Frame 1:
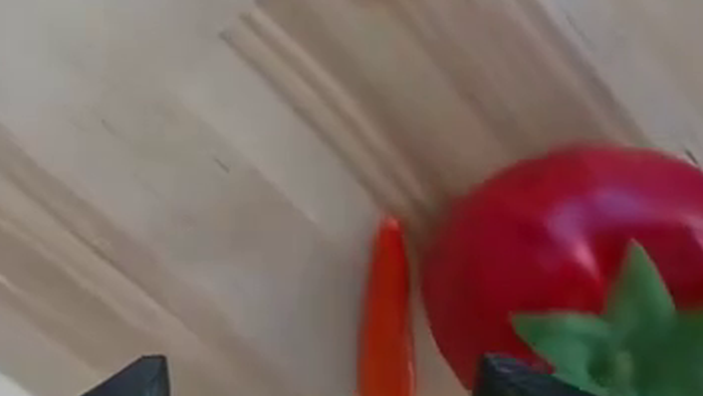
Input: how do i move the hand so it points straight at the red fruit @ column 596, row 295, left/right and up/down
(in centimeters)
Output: right: 4.8 centimeters, then up: 1.1 centimeters
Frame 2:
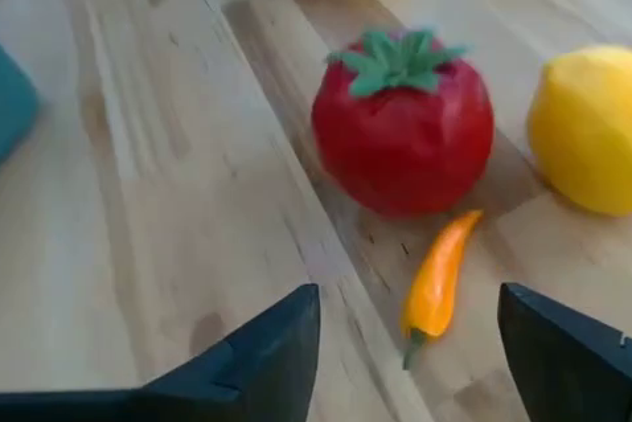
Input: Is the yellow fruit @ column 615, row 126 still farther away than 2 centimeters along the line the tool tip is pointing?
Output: yes
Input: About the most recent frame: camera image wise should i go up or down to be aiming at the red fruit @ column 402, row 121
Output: up
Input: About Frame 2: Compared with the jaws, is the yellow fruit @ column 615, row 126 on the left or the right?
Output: right
